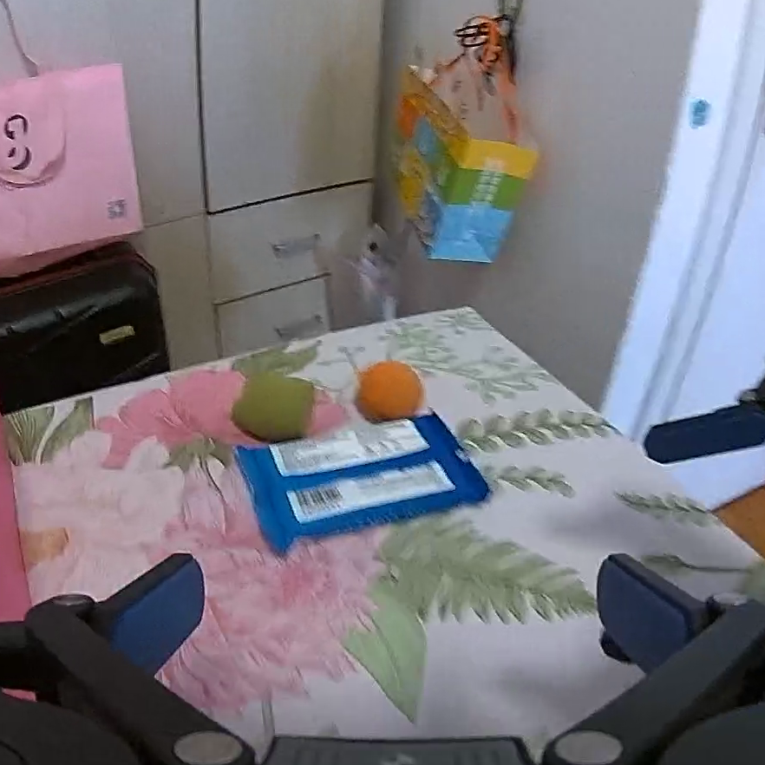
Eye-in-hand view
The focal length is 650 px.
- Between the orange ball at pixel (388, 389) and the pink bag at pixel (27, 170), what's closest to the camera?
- the orange ball
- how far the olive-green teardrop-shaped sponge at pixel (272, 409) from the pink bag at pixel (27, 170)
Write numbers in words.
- sixty-two centimetres
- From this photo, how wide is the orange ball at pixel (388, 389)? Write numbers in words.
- four centimetres
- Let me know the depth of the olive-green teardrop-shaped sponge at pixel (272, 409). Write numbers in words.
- thirty-nine centimetres
